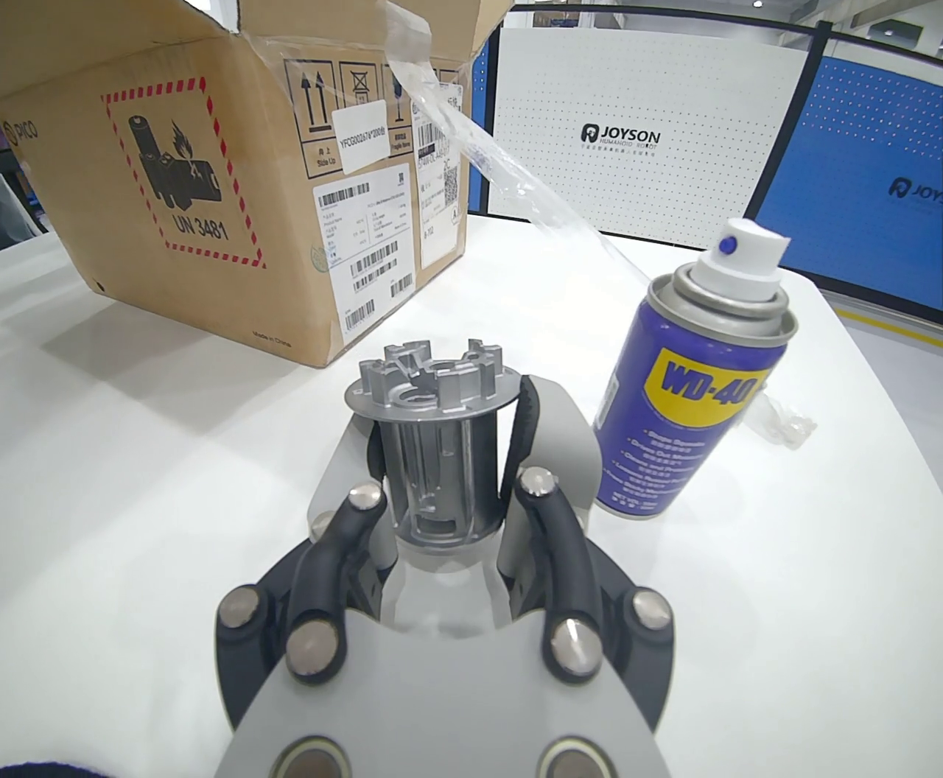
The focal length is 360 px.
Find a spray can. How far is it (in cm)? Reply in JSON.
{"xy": [712, 328], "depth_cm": 9.3}
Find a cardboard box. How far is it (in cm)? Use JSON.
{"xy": [181, 163], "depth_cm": 17.0}
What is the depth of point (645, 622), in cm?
6.2
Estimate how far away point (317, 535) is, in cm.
8.0
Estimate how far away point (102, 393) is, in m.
0.213
